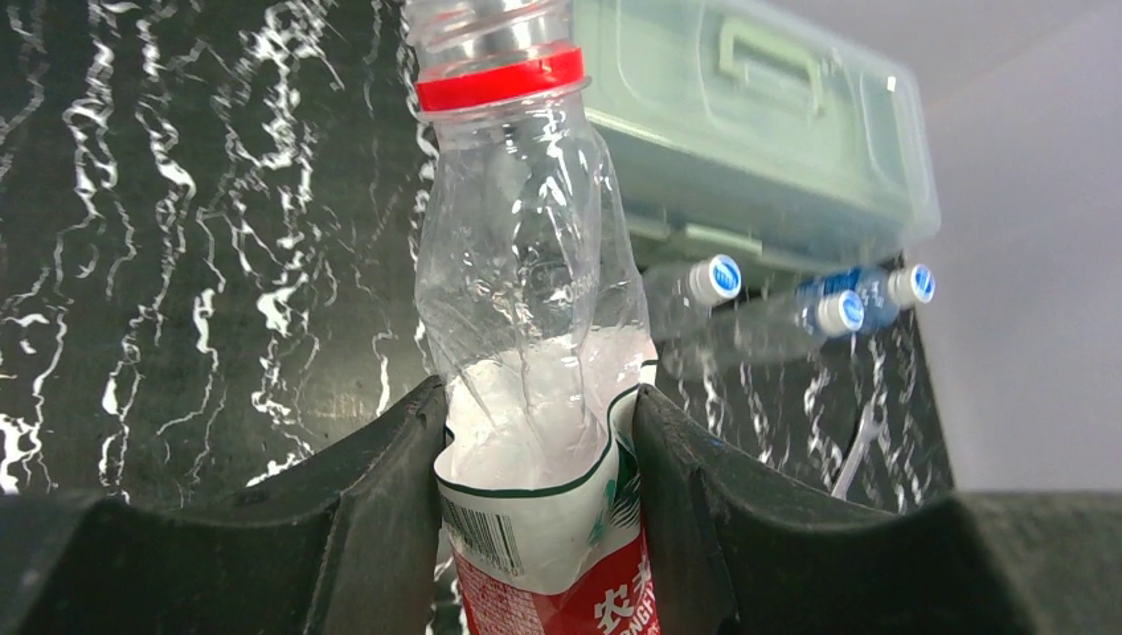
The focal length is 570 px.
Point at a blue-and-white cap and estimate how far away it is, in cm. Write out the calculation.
Position in the image: (909, 281)
Edges: (889, 290), (934, 281)
Apparent size = √((934 − 889)² + (290 − 281)²) = 46 px
Physical size ≈ 4.0 cm
Depth = focal length × physical size / apparent size = 570 × 4.0 / 46 = 49.6 cm
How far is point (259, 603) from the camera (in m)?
0.054
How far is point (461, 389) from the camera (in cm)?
11.7
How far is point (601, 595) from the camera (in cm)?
12.2
